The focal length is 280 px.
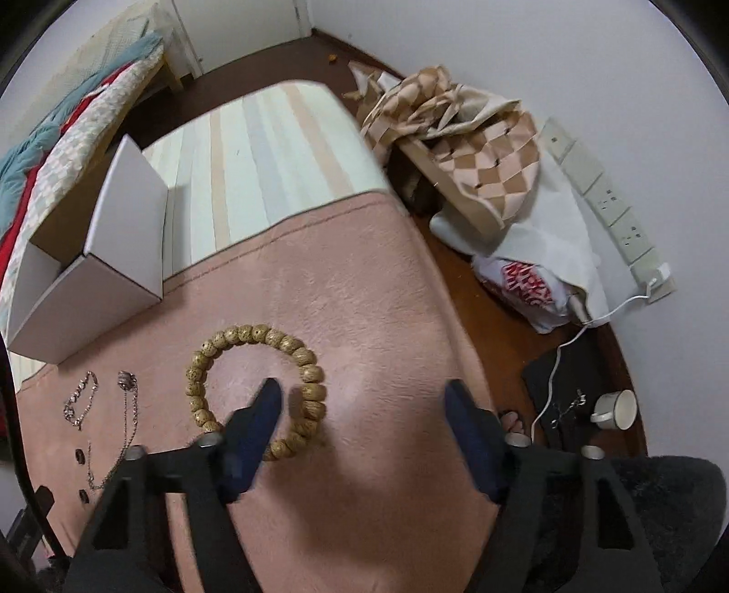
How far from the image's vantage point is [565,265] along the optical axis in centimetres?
39.2

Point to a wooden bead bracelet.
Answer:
[315, 372]

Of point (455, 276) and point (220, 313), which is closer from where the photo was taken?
point (220, 313)

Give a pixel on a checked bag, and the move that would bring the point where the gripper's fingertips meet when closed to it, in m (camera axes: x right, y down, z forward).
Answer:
(479, 151), offset (0.241, -0.368, 0.353)

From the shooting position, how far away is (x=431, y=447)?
119 millimetres

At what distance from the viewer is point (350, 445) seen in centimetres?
12.1

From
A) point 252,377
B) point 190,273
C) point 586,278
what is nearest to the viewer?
point 252,377

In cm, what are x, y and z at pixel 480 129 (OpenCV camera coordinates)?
(24.6, -37.8, 46.1)

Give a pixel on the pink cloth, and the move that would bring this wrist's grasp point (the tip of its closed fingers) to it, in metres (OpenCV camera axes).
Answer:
[365, 283], offset (0.000, -0.050, 0.019)

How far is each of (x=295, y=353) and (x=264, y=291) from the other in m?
0.041

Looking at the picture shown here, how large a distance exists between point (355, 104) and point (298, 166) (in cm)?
100.1

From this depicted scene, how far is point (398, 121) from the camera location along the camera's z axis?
465 millimetres

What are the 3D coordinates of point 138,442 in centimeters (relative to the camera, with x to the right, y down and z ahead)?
(-14.5, 8.5, 12.3)

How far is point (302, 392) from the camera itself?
129 mm

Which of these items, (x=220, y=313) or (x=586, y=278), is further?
(x=586, y=278)

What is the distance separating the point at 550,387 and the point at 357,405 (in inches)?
22.14

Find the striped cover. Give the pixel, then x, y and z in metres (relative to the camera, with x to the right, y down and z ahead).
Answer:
(264, 160), at (-0.075, -0.115, 0.185)

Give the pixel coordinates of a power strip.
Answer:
(606,201)

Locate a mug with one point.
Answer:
(615,408)

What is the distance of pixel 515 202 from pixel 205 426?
0.533 m

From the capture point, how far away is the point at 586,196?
0.417 metres

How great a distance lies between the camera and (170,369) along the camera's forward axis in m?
0.138

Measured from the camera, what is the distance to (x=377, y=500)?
11.2cm
